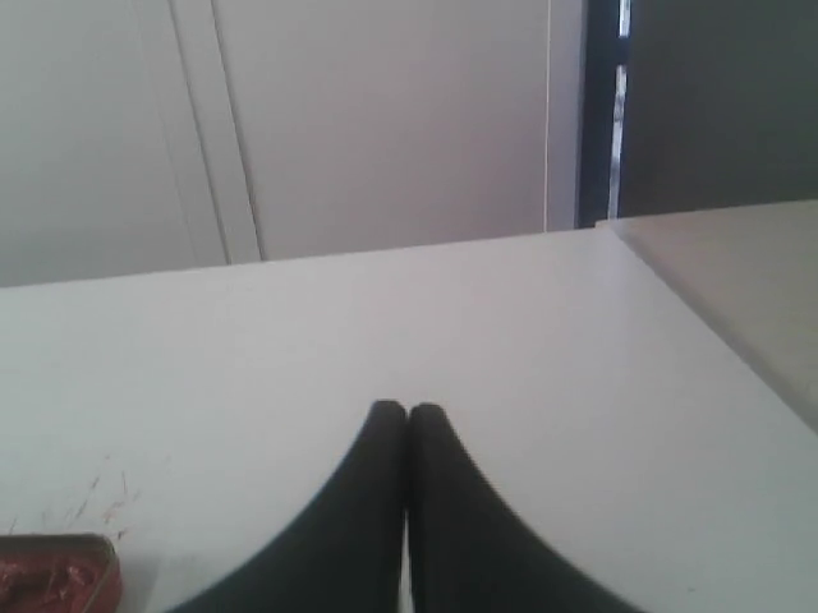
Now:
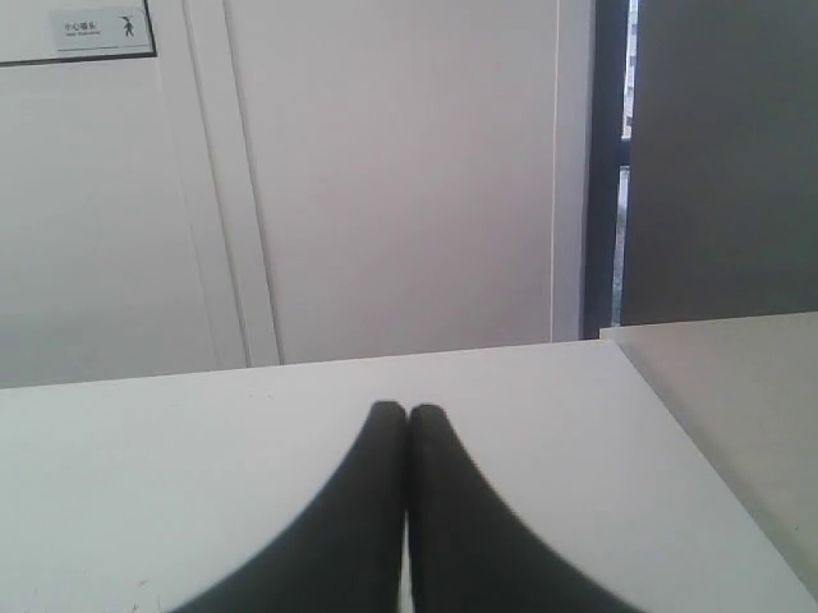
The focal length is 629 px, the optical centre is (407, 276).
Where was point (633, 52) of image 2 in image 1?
out of view
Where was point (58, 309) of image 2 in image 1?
[23, 217]
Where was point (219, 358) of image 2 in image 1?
[196, 266]
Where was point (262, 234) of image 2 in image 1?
[234, 129]
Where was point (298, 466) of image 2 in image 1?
[273, 345]
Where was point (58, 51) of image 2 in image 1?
out of view
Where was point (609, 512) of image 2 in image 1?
[602, 369]
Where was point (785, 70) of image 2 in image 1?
out of view
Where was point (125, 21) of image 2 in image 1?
out of view
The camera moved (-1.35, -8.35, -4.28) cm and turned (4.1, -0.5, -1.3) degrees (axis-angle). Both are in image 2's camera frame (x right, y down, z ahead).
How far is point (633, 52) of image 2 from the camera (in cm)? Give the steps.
Same point in image 1: out of view, so can't triangulate
Estimated depth ≈ 80.5 cm
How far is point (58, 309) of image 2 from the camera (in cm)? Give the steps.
Same point in image 1: (23, 217)
Lens distortion: small
Corrected for the turn = (23, 217) rotated by (-4.1, 0.5, 1.3) degrees = (33, 254)
Shift in y = 254 - 309 = -55 px
Pixels from centre = 254 - 276 = -22 px
Depth = (focal length * move down - pixels from centre * move ahead) / shift = (629 * (-8.35) - (-22) * (-4.28)) / (-55) = (-5252.15 - 94.16) / (-55) = -5346.31 / (-55) = 97.2 cm
